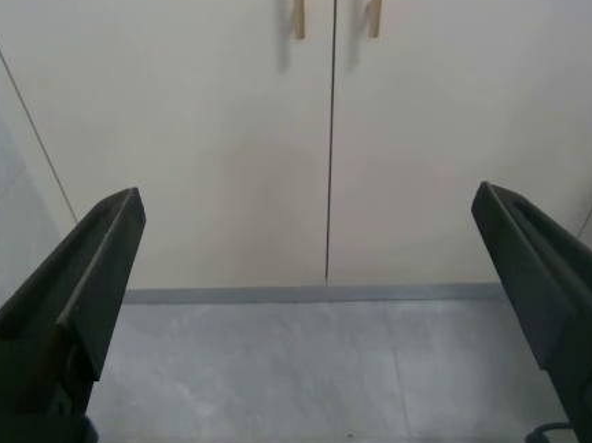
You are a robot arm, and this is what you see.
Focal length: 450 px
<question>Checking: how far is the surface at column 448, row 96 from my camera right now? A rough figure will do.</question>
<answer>56 cm.</answer>
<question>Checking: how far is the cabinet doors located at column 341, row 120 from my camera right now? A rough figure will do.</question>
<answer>58 cm.</answer>
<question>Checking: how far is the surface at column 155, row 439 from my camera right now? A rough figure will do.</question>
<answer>71 cm.</answer>
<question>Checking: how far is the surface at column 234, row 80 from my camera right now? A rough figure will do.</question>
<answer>54 cm.</answer>
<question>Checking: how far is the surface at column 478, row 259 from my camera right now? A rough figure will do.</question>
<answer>76 cm.</answer>
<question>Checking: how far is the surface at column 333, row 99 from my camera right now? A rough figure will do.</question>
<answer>56 cm.</answer>
